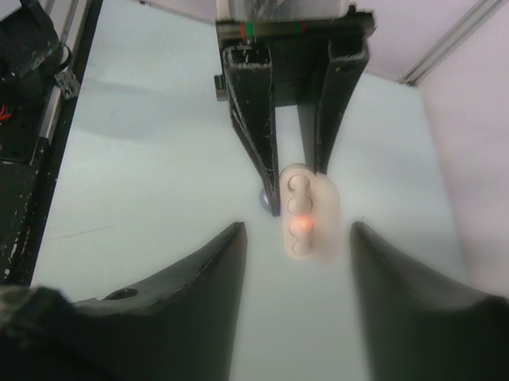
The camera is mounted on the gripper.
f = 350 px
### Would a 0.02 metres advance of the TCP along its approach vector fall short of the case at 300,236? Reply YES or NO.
YES

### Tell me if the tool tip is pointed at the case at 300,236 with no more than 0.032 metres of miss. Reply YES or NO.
NO

